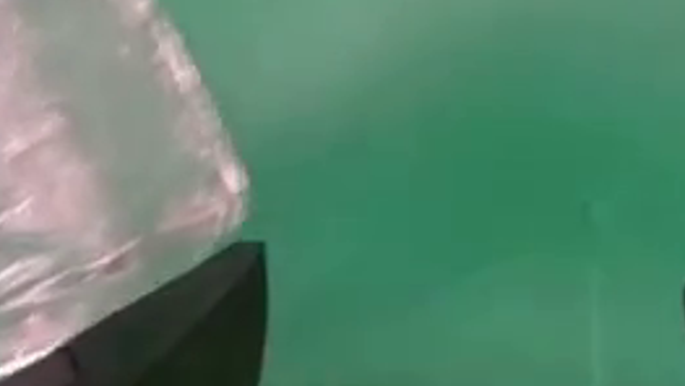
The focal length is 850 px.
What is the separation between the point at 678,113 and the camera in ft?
0.533

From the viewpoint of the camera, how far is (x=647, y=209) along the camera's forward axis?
0.166 m

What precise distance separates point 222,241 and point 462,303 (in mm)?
50

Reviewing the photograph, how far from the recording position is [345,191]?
17.2 cm

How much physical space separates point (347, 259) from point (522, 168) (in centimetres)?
4.0

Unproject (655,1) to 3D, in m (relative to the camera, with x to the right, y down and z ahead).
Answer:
(0.061, -0.037, 0.160)

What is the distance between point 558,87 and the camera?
0.164m

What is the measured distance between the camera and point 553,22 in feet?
0.532

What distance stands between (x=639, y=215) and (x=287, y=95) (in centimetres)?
7.4

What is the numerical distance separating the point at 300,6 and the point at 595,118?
62 mm

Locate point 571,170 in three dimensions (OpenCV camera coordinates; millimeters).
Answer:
(46, -5, 166)

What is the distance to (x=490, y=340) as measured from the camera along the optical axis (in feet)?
0.570

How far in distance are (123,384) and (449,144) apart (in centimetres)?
10.8

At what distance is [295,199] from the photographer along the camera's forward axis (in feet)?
0.569

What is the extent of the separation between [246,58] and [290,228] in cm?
3.6

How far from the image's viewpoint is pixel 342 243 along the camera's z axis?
174 millimetres

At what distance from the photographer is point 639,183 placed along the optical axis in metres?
0.165

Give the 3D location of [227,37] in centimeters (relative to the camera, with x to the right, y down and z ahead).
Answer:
(-2.3, -3.1, 17.0)
